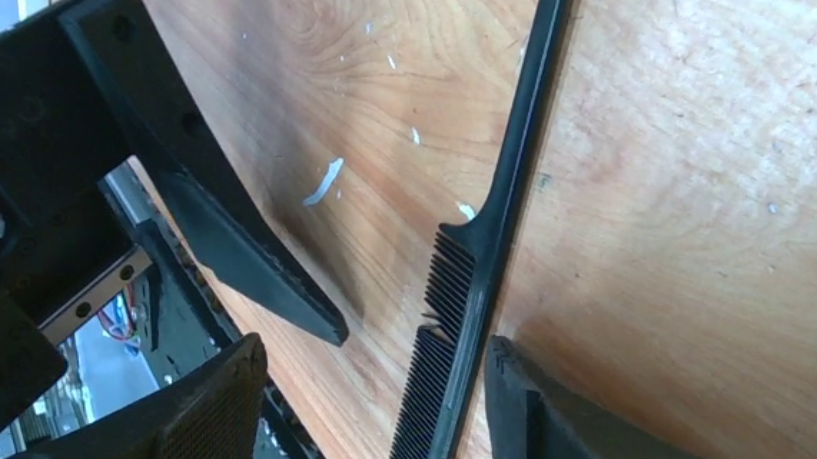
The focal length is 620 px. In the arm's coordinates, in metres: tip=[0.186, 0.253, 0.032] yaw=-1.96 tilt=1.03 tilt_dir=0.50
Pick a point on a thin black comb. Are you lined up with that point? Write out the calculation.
Thin black comb: at (472, 245)
Where the gripper would land if lowered vertically: (452, 327)
Offset right in the image ≈ 0.008 m
Offset up in the image ≈ 0.024 m
Image right, in the arm's axes = (cos(yaw), sin(yaw)) = (cos(-1.96), sin(-1.96)) = (-0.379, -0.925)
Image up, in the arm's axes = (-sin(yaw), cos(yaw)) = (0.925, -0.379)
Move = offset right · image right + offset up · image up = 0.008 · (-0.379, -0.925) + 0.024 · (0.925, -0.379) = (0.019, -0.016) m
New position = tip + move = (0.186, 0.253) + (0.019, -0.016) = (0.205, 0.237) m
Length of the move = √(0.019² + (-0.016)²) = 0.025 m
Lined up (within 0.02 m)? 0.025 ≥ 0.02, so no
